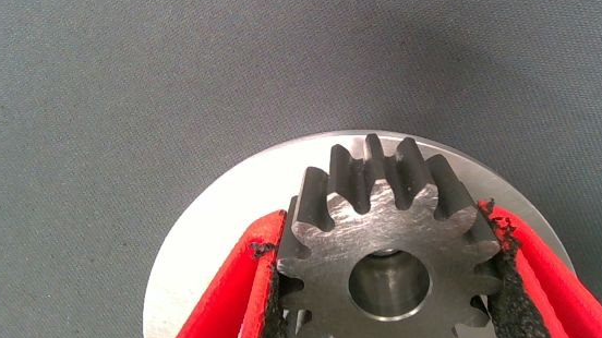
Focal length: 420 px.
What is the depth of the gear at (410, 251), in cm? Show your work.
Actual size ≈ 3.9 cm
Edge pixels: (279, 251), (497, 251)
Size in the image = 497 − 279 = 218 px
Depth = focal length × actual size ÷ size in the image = 420 × 3.9 ÷ 218 = 7.5 cm
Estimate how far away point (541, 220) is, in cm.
12.4
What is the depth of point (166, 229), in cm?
13.1
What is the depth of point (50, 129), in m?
0.125
